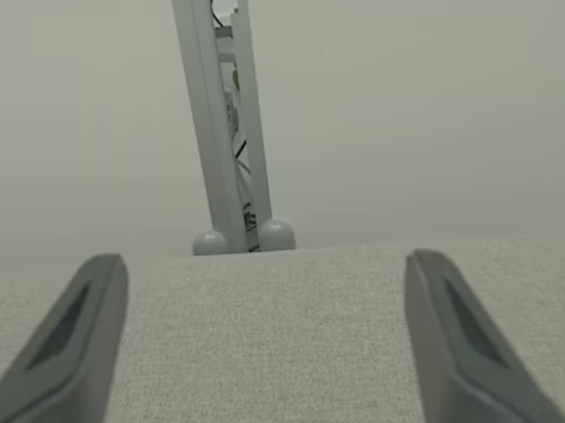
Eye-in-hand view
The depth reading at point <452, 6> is 65.5 cm.
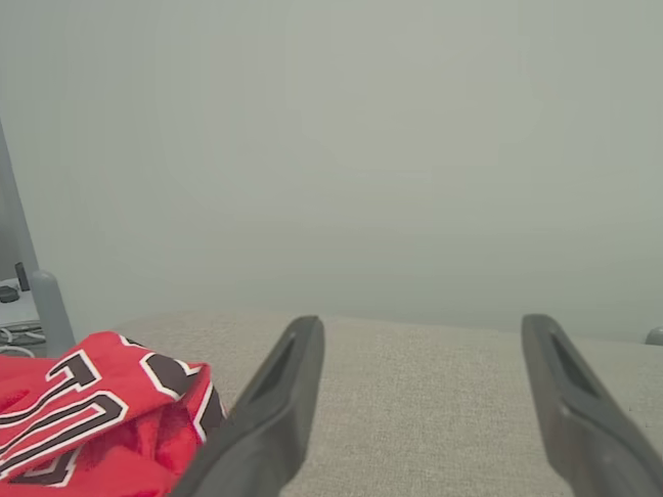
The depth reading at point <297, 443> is 8.4 cm.
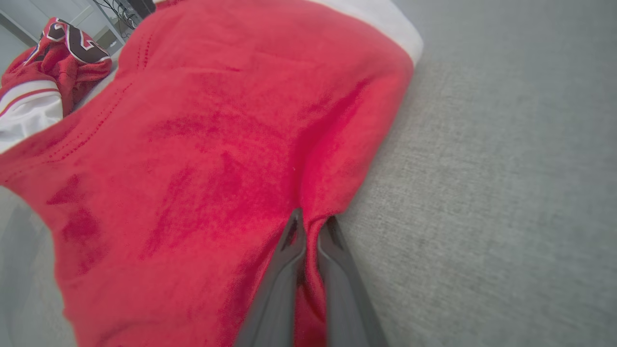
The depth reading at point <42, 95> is 25.7 cm.
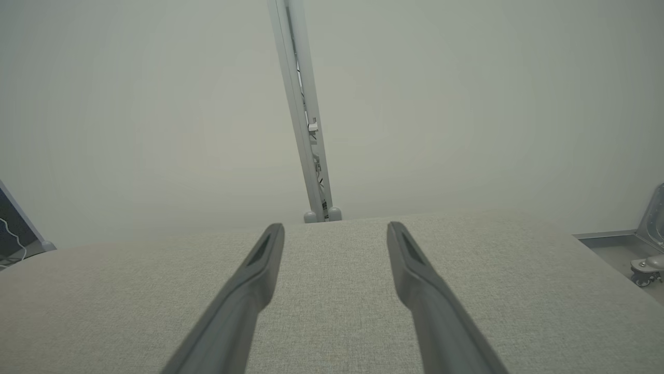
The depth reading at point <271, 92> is 62.0 cm.
